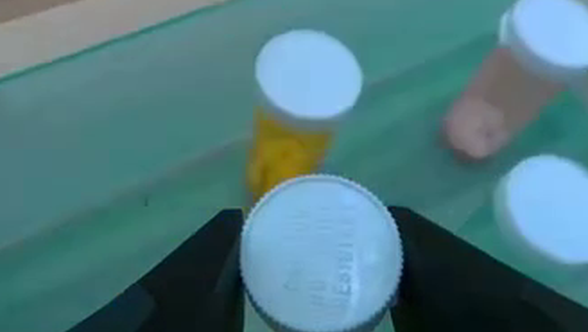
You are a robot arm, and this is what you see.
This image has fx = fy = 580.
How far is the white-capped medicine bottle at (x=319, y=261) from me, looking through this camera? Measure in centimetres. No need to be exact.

9

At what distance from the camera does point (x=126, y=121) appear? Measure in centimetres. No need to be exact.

20

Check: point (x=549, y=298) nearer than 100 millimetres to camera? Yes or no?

yes

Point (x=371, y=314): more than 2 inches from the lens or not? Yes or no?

yes

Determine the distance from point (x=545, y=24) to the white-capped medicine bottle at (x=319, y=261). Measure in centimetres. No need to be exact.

12

